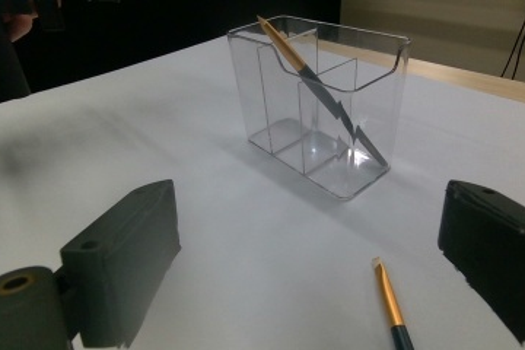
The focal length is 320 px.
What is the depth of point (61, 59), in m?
0.73
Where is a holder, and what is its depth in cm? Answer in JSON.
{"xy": [339, 149], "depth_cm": 20.6}
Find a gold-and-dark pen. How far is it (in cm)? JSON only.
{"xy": [387, 292], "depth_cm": 16.6}
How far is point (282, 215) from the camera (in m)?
0.23
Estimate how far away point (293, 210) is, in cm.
22.9
